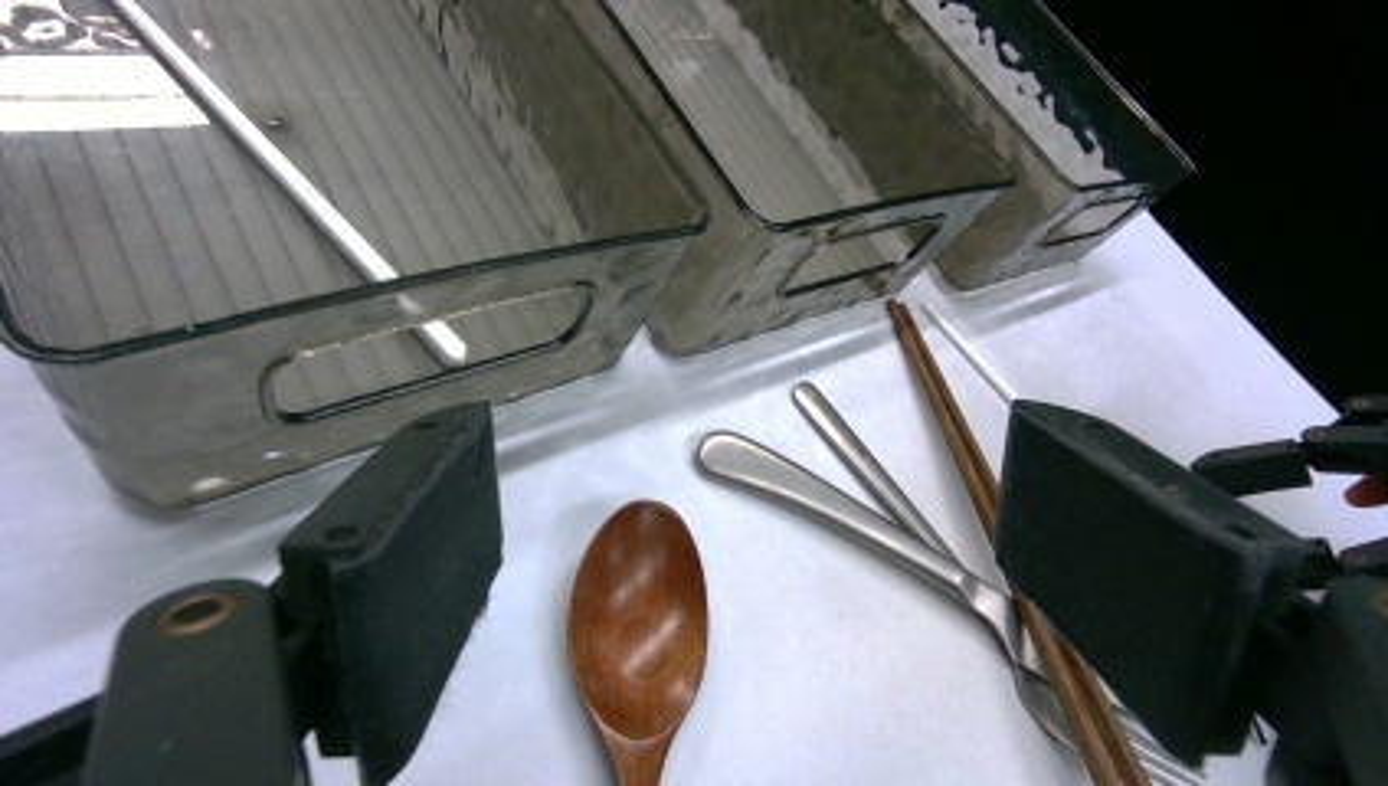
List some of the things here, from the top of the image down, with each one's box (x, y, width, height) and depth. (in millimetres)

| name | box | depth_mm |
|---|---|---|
| gray transparent plastic bin | [0, 0, 704, 504] | 129 |
| gray transparent plastic bin | [566, 0, 446, 354] | 378 |
| gray transparent plastic bin | [868, 0, 327, 291] | 435 |
| brown wooden chopstick | [887, 301, 262, 485] | 239 |
| silver metal utensil | [792, 383, 164, 174] | 286 |
| silver metal utensil | [694, 432, 507, 351] | 253 |
| brown wooden spoon | [570, 501, 137, 285] | 201 |

